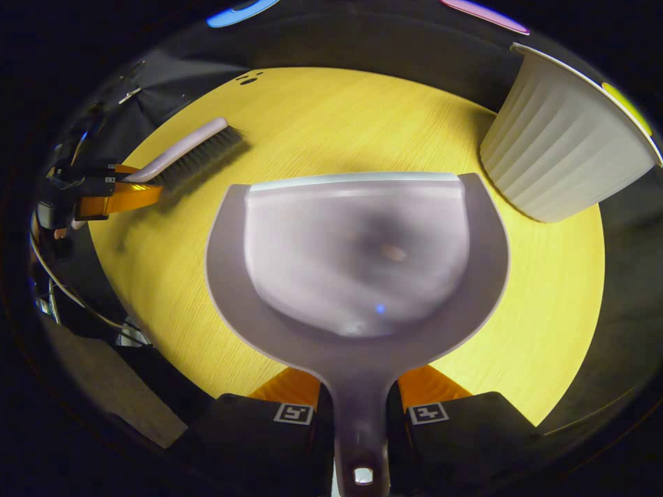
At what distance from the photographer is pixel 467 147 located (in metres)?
0.245

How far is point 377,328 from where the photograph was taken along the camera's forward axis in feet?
0.468

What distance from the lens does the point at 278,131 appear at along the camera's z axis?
0.918ft

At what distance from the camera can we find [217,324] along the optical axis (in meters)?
0.200

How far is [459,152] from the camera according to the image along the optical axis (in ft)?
0.797

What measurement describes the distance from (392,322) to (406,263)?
0.050 meters

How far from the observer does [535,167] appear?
5.61 inches

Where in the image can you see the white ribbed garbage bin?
[562, 148]

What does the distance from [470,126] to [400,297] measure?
34.4 cm

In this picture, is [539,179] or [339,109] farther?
[339,109]

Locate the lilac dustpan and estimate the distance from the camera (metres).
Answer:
(357, 255), 0.162 metres

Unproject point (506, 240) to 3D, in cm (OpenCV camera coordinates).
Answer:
(11.0, -0.7, 10.9)

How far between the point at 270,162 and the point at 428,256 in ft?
0.750

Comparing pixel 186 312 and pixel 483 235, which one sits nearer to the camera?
pixel 483 235

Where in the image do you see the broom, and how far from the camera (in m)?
(191, 153), 0.206 m

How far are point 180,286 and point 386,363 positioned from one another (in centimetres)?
24.1

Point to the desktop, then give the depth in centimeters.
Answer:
(537, 331), 15.6 centimeters

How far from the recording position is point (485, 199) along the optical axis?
130 mm

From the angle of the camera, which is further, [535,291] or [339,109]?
[339,109]

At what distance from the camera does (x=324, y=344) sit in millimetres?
130

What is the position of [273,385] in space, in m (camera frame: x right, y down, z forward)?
(-0.032, 0.077, 0.088)
